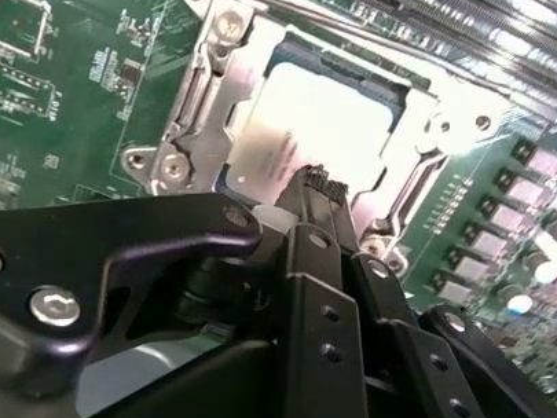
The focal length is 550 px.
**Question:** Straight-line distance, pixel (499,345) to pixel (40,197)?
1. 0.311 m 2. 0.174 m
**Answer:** 2. 0.174 m

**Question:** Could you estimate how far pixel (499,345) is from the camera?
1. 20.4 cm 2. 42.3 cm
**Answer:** 1. 20.4 cm

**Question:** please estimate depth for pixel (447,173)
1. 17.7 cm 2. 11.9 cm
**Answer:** 1. 17.7 cm

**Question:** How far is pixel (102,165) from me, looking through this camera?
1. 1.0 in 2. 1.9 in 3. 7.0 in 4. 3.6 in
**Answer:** 3. 7.0 in

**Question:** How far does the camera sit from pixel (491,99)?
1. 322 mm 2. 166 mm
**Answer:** 2. 166 mm

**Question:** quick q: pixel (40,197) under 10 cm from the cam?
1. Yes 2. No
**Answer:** 2. No

